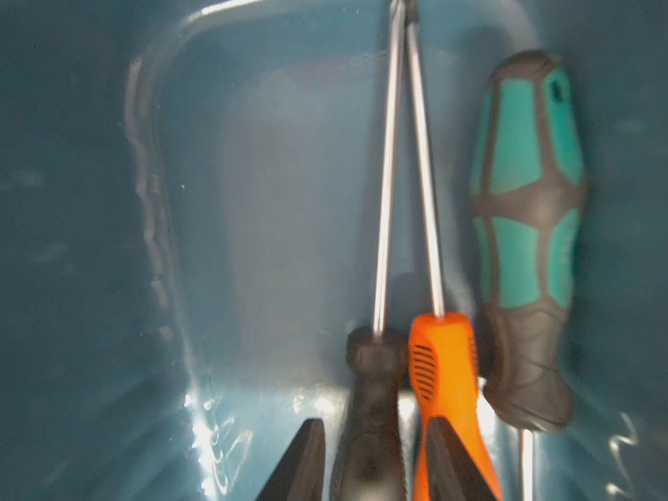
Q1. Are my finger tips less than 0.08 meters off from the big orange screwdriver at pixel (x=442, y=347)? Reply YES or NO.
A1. YES

